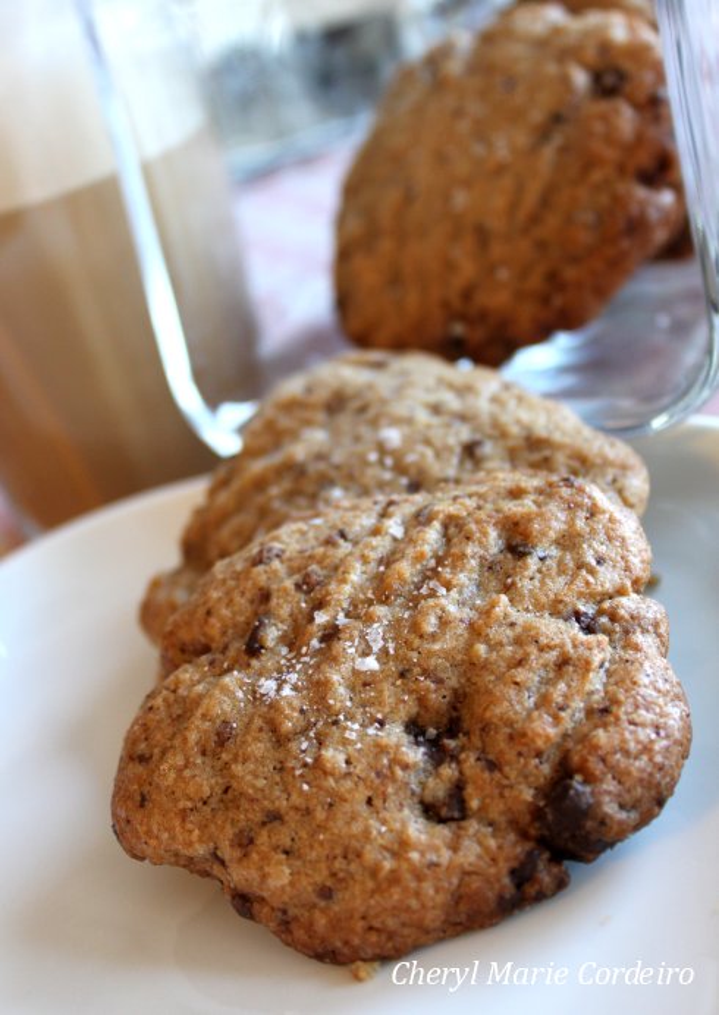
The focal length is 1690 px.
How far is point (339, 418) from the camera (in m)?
0.269
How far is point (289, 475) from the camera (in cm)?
26.2
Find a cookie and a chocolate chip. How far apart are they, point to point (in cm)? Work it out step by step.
Cookie: at (408, 715), depth ≈ 20.6 cm
Chocolate chip: at (571, 820), depth ≈ 19.5 cm
Offset in the image plane ≈ 2.1 cm
Depth offset = 20.6 - 19.5 = 1.1 cm
Straight-line distance = √(offset in the image plane² + depth offset²) = √(2.1² + 1.1²) = 2.4 cm
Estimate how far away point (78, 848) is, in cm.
23.1
